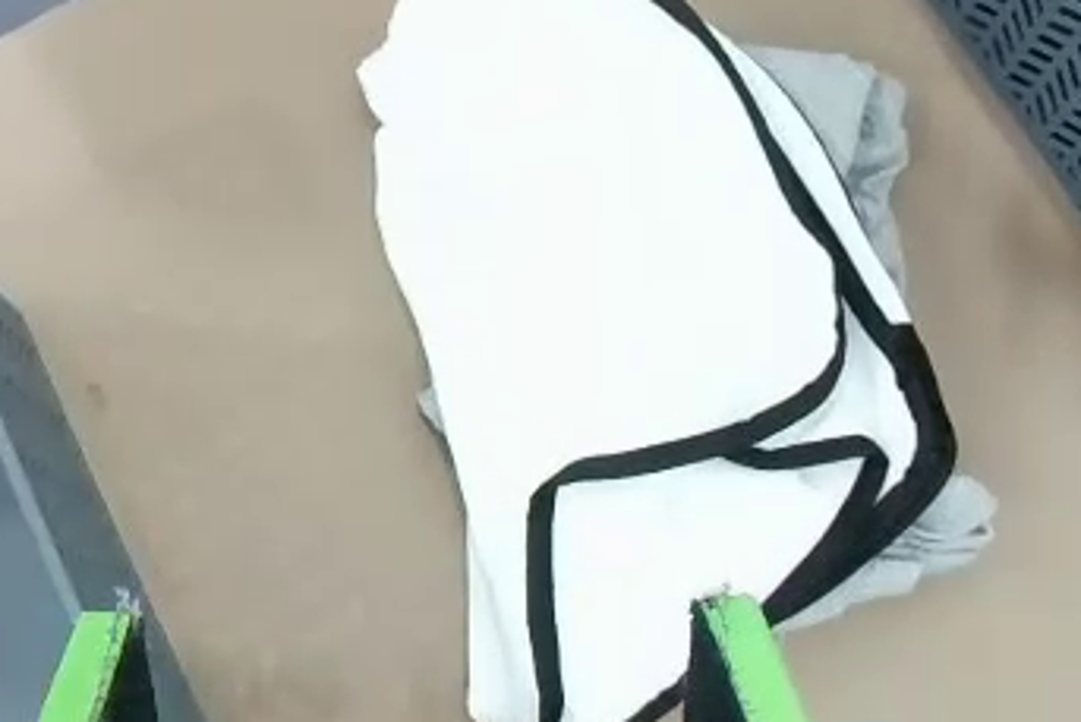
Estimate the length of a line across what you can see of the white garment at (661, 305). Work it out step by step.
Actual size ≈ 18.1 cm
Edge pixels: (425, 350), (881, 265)
Size in pixels = sqrt((881 - 425)^2 + (350 - 265)^2) = 464 px
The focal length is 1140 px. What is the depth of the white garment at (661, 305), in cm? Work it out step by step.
Depth = focal length * actual size / size in pixels = 1140 * 18.1 / 464 = 44.5 cm
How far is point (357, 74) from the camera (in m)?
0.51
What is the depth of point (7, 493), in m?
0.45
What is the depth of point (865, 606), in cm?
42.1
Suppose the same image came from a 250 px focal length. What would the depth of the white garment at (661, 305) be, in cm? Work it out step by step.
Depth = focal length * actual size / size in pixels = 250 * 18.1 / 464 = 9.8 cm
